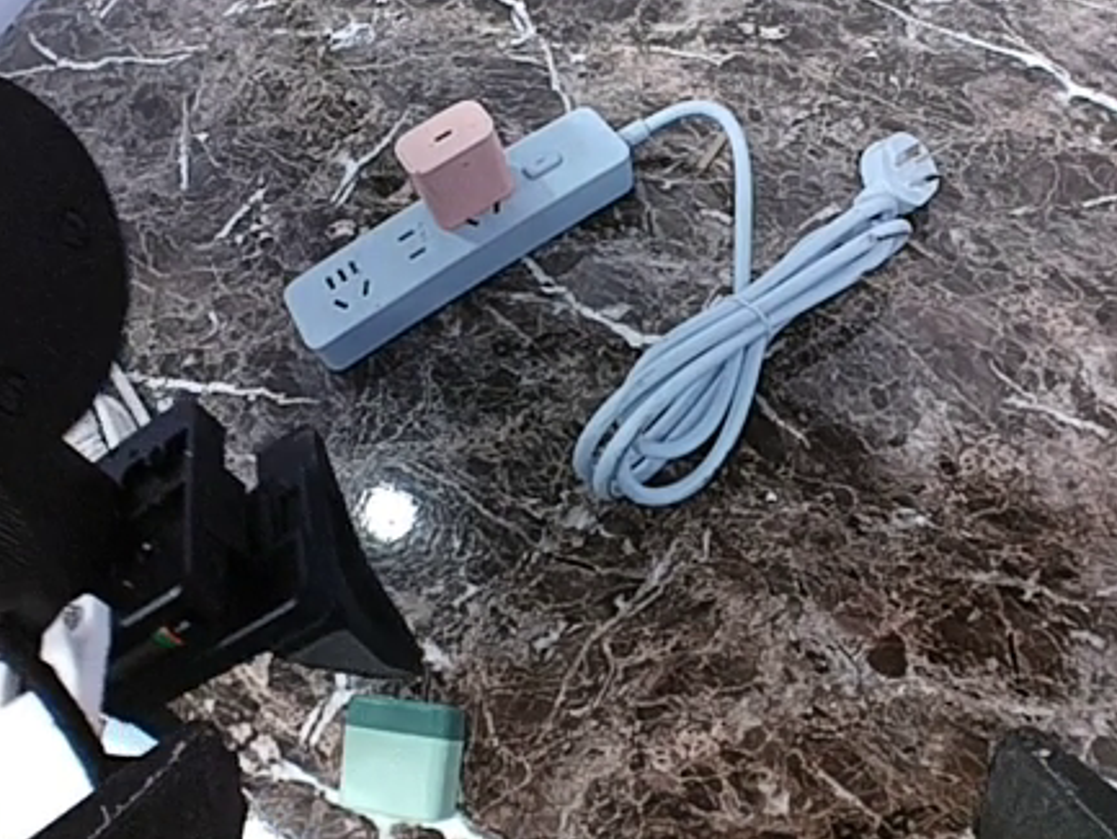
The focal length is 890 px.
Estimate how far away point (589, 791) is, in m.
0.299
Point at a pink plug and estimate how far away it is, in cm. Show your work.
Pixel: (455, 158)
Opposite edges: (432, 116), (485, 211)
Apparent size = sqrt((485 - 432)**2 + (211 - 116)**2) = 109 px
Actual size ~ 4.9 cm
Depth = focal length * actual size / apparent size = 890 * 4.9 / 109 = 40.0 cm
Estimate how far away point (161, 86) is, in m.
0.535
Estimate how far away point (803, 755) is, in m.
0.294
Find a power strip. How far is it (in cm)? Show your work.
Pixel: (408, 267)
Opposite edges: (299, 336), (621, 134)
Apparent size = sqrt((621 - 299)**2 + (336 - 134)**2) = 380 px
Actual size ~ 17.5 cm
Depth = focal length * actual size / apparent size = 890 * 17.5 / 380 = 41.0 cm
